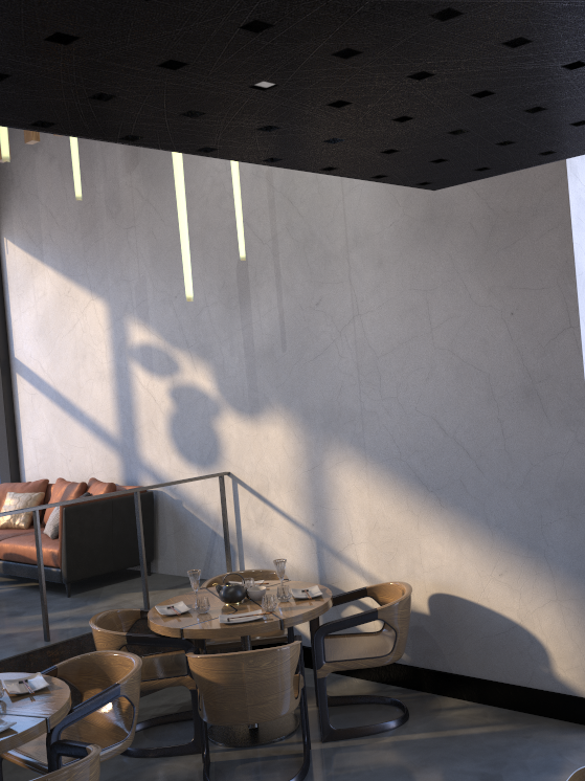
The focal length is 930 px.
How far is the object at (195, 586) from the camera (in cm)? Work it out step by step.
Opposite edges: (195, 568), (195, 610)
Physical span ≈ 24.4 cm
Span in the image = 610 - 568 = 42 px
Distance from the camera = focal length * physical span / span in the image = 930 * 24.4 / 42 = 540.3 cm
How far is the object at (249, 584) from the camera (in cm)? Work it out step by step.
Opposite edges: (233, 585), (272, 581)
Physical span ≈ 25.2 cm
Span in the image = sqrt((272 - 233)^2 + (585 - 581)^2) = 39 px
Distance from the camera = focal length * physical span / span in the image = 930 * 25.2 / 39 = 600.9 cm
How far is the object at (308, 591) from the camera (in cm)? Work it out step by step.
Opposite edges: (292, 595), (321, 591)
Physical span ≈ 17.7 cm
Span in the image = sqrt((321 - 292)^2 + (595 - 591)^2) = 29 px
Distance from the camera = focal length * physical span / span in the image = 930 * 17.7 / 29 = 567.6 cm
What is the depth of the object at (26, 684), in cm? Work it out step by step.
Opposite edges: (6, 689), (46, 681)
Physical span ≈ 19.0 cm
Span in the image = sqrt((46 - 6)^2 + (689 - 681)^2) = 41 px
Distance from the camera = focal length * physical span / span in the image = 930 * 19.0 / 41 = 431.0 cm
